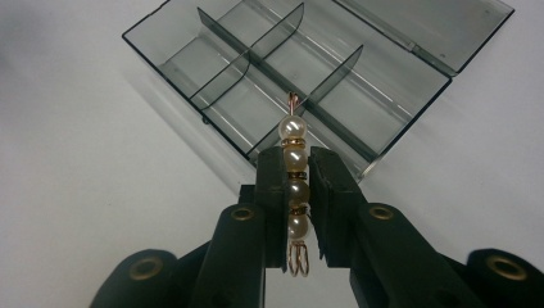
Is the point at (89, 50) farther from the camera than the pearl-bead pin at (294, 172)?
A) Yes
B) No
A)
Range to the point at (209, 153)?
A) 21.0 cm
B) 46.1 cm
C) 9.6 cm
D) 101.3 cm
A)
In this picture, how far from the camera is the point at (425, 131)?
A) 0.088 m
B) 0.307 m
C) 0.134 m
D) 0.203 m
D)
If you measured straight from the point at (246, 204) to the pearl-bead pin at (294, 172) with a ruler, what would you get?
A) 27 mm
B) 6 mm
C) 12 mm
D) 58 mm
A)
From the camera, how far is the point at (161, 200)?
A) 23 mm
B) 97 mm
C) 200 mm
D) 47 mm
C)
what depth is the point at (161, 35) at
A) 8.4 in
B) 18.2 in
A)
